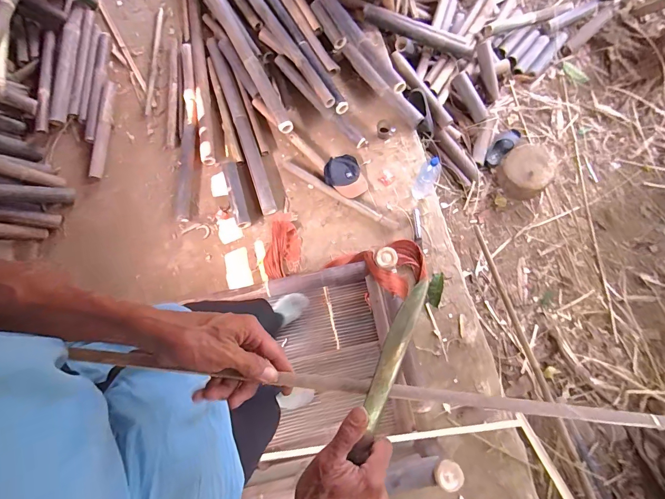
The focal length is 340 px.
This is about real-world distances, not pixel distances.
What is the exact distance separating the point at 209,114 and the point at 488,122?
4.904 ft

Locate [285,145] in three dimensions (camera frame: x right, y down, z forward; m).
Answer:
(-0.243, -0.532, 1.751)

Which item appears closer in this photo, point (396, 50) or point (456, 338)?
point (456, 338)

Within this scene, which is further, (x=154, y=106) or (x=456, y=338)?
(x=154, y=106)

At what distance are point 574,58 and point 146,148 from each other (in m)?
2.431

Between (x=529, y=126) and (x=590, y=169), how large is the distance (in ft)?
1.304

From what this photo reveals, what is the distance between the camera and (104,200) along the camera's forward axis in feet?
5.778

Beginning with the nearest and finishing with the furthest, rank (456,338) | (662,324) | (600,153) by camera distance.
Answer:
(456,338), (662,324), (600,153)

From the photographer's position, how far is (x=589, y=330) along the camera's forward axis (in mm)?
1690

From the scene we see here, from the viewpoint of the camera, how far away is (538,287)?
1.766m

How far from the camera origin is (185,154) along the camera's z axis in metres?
1.769

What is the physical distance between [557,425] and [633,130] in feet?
5.280

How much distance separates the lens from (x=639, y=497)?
1.472 meters

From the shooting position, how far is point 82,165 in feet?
5.911

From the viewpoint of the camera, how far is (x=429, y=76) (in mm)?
1938

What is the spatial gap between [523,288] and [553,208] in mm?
467

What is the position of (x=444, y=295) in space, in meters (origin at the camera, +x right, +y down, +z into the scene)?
(0.510, 0.207, 1.558)

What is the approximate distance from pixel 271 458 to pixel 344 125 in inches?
58.17

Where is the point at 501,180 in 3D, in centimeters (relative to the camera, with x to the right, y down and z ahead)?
(93.1, -38.2, 188.7)

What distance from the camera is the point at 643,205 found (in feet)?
5.888

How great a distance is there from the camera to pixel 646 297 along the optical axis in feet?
5.596

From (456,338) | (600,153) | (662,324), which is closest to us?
(456,338)

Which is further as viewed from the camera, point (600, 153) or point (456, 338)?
point (600, 153)
